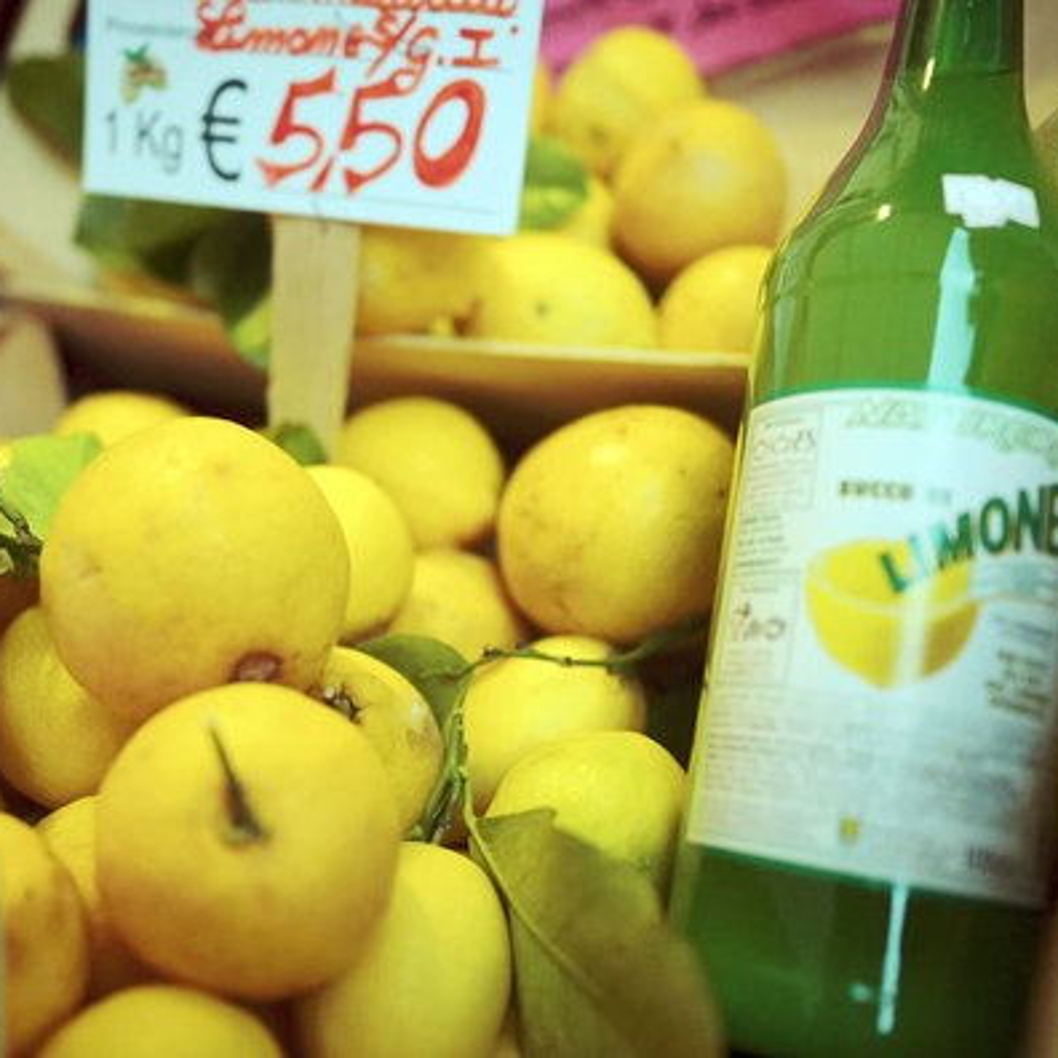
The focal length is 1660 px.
Guess how far the bottle label is from the lens. A rough figure will do. Write numbers in words.
Thirty-nine centimetres

How far does pixel (x=551, y=183) lie from the point of view of this shot? A rough figure will do. Write numbers in words.
Sixty-six centimetres

how far away is pixel (x=877, y=671) from pixel (x=551, y=183)
A rough figure will do. Write numbers in words.
Thirty-three centimetres

Can you tell how far pixel (x=490, y=49) is from the camera? A rough figure will do. Write numbers in words.
Fifty-five centimetres

How far away does pixel (x=134, y=637) sit from the point where this was shot? A rough figure will do. Write numbers in words.
Forty centimetres

What's the camera's distance to pixel (x=877, y=671)? A rough figure will do. Write numbers in words.
Thirty-nine centimetres

